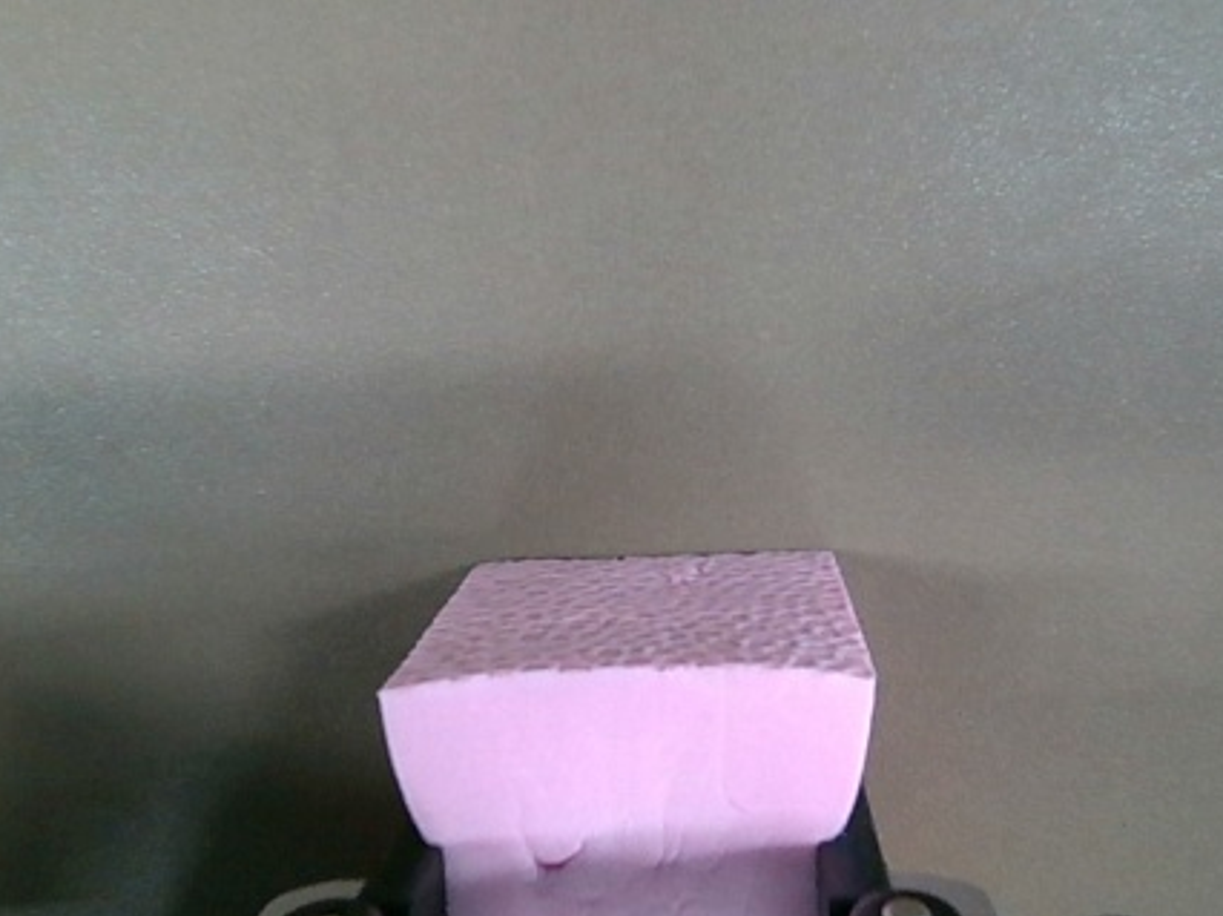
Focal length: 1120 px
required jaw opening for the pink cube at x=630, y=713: 5.8 centimeters.
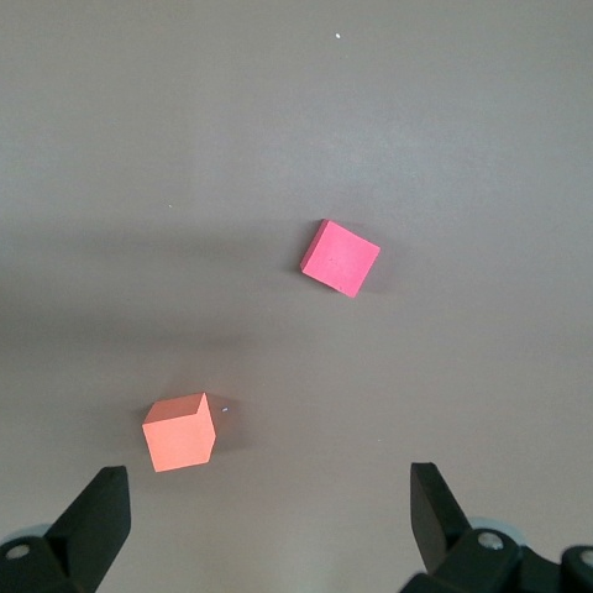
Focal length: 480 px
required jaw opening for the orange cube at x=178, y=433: 8.3 centimeters.
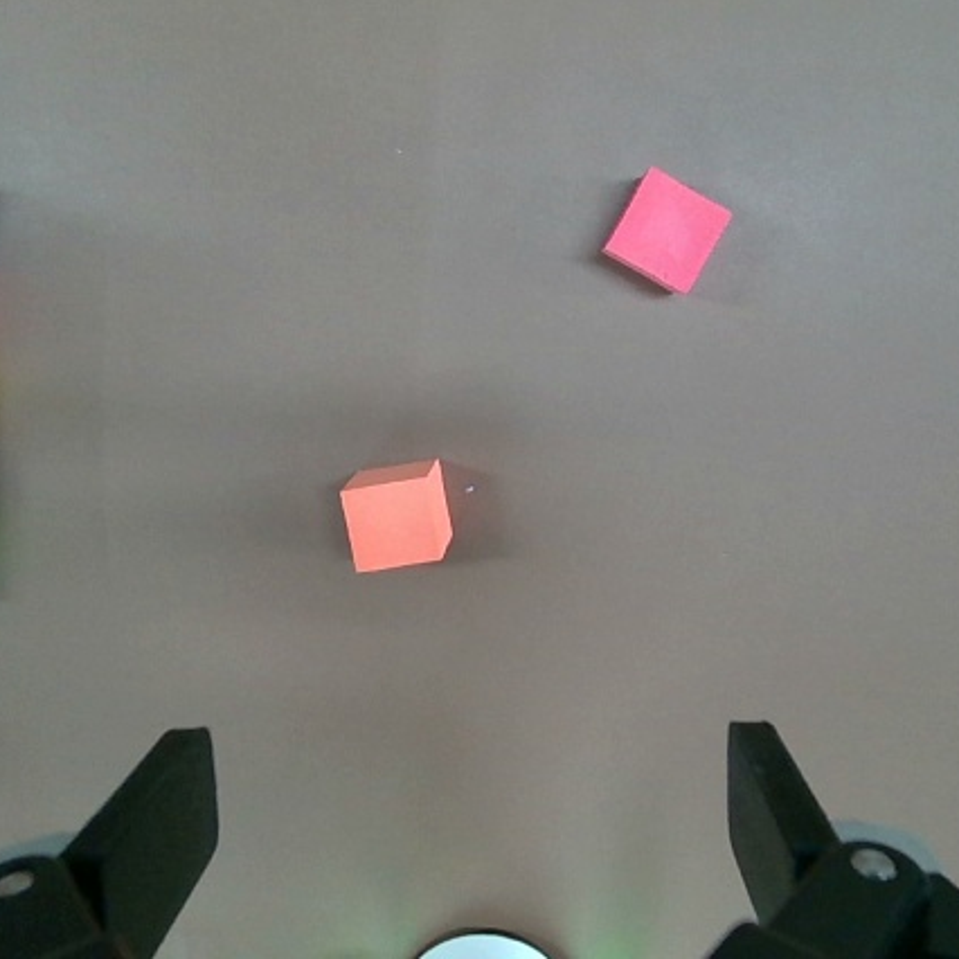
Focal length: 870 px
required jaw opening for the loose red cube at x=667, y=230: 6.4 centimeters.
